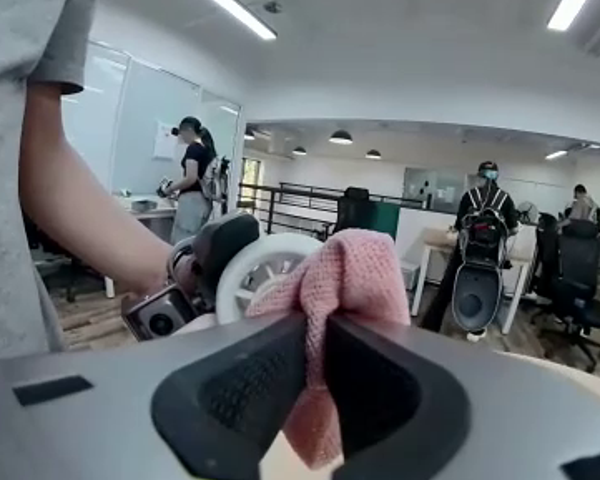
<question>How far is the pink cloth near (338, 298) from the spot at (339, 153)?</question>
<answer>The Euclidean distance from the pink cloth near (338, 298) to the spot at (339, 153) measures 5.47 m.</answer>
<question>Given 1.4 m, is the spot at (186, 45) nearer the camera than that? Answer yes or no.</question>
<answer>No.</answer>
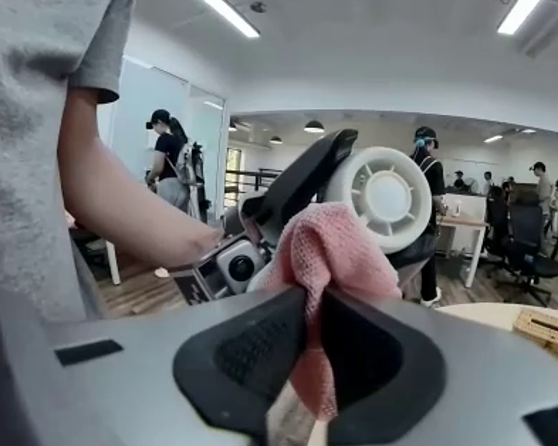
<question>How far is the spot at (418, 233) from the spot at (355, 3)?</question>
<answer>The Euclidean distance from the spot at (418, 233) to the spot at (355, 3) measures 3.76 m.</answer>
<question>Given 7 m, is the spot at (271, 78) nearer the camera than that? Answer yes or no.</question>
<answer>Yes.</answer>
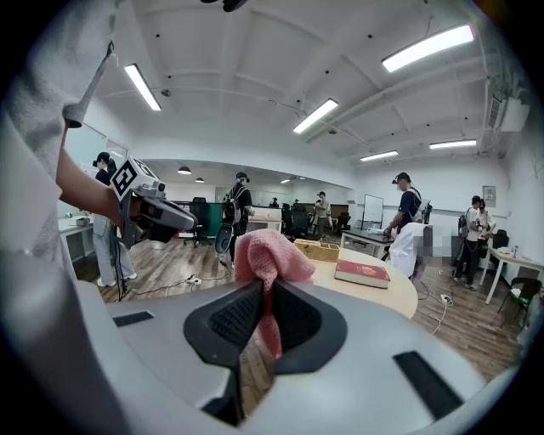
<question>How far is the cloth near (270, 254) from the spot at (375, 123)?</question>
<answer>The Euclidean distance from the cloth near (270, 254) to the spot at (375, 123) measures 4.39 m.</answer>
<question>Given 0.3 m, is the cloth near (270, 254) nearer the camera than that? Answer yes or no.</question>
<answer>Yes.</answer>
